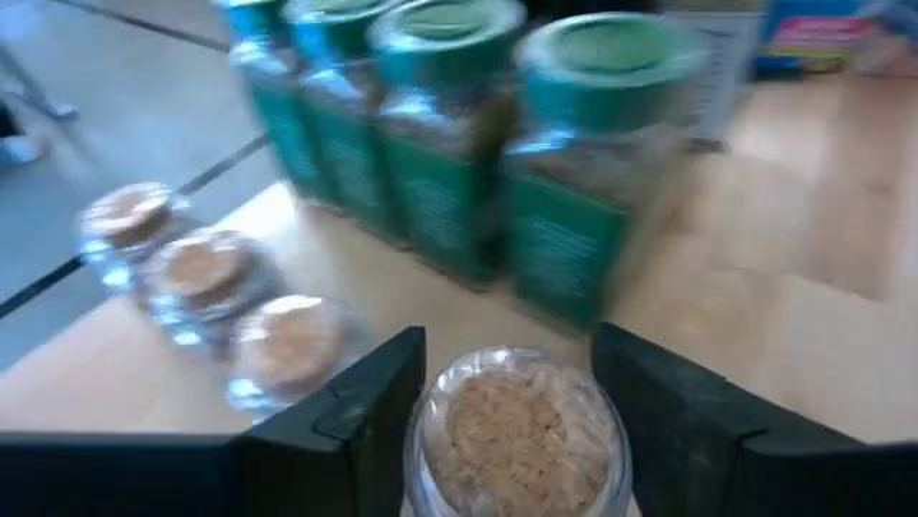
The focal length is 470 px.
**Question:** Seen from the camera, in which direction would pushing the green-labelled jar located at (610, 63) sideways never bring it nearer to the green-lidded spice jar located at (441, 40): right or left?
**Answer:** Right.

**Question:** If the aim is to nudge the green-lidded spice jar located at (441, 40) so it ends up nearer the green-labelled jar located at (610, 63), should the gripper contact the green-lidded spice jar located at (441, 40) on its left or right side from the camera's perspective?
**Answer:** Left.

